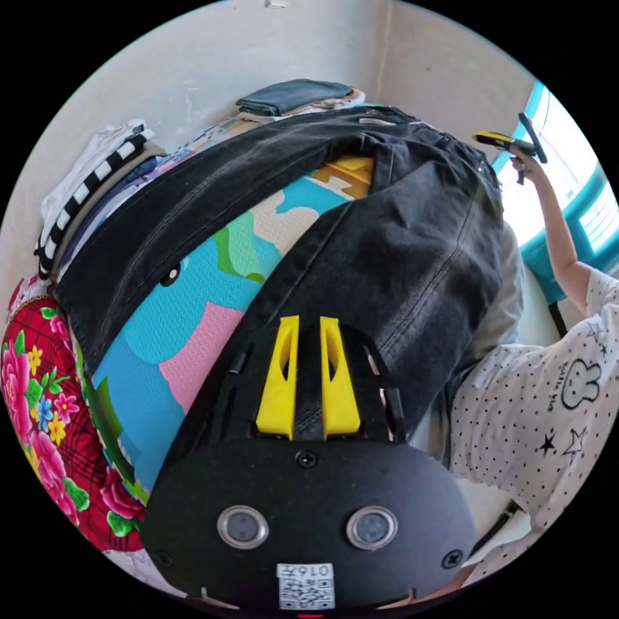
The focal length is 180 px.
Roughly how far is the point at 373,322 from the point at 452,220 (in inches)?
10.61

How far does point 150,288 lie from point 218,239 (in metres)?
0.15

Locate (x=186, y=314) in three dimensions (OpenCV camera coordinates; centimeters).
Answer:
(-18.4, 0.0, 22.8)

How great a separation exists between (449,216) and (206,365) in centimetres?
46.7

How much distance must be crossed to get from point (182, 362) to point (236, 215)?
250 millimetres

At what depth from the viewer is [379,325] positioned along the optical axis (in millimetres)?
205

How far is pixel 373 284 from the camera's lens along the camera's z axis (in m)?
0.22

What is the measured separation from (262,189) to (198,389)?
340 mm

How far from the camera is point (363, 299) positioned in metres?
0.21

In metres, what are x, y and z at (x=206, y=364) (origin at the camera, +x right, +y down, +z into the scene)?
(-0.139, 0.065, 0.209)

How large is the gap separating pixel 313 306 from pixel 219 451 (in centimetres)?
17.7

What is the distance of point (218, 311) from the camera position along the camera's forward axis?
22.7cm

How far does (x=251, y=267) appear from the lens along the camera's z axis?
244mm

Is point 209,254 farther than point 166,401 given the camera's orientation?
Yes

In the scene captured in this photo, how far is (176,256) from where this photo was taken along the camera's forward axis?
0.25m

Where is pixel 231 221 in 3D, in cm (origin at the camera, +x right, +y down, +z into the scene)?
(-14.0, -16.0, 27.0)

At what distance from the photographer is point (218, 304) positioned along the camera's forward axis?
0.23m

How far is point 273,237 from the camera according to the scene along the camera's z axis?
25.7cm

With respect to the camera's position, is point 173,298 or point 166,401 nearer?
point 166,401

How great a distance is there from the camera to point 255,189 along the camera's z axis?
0.28 metres
